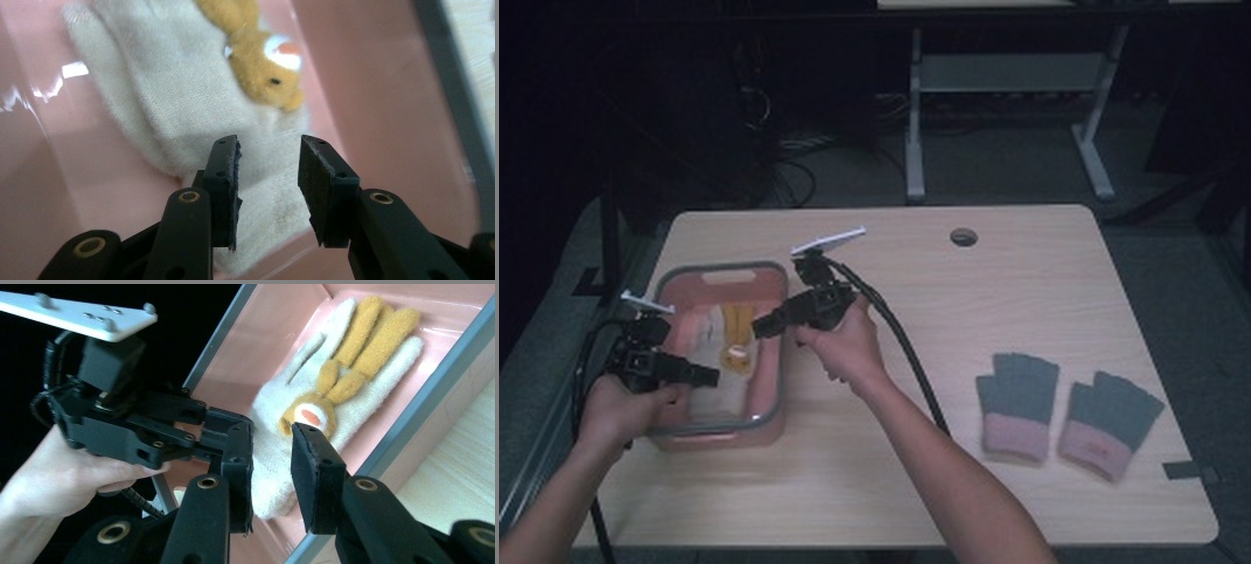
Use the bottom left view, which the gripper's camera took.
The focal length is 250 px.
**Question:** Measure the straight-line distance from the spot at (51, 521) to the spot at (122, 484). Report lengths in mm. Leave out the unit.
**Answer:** 64

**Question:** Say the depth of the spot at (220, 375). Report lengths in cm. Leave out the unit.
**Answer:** 26.3

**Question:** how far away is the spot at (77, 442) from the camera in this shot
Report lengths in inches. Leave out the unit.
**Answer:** 6.6

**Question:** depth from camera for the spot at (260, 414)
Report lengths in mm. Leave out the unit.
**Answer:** 228

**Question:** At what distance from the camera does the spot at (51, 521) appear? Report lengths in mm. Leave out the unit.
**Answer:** 210

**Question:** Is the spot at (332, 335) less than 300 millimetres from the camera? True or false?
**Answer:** True

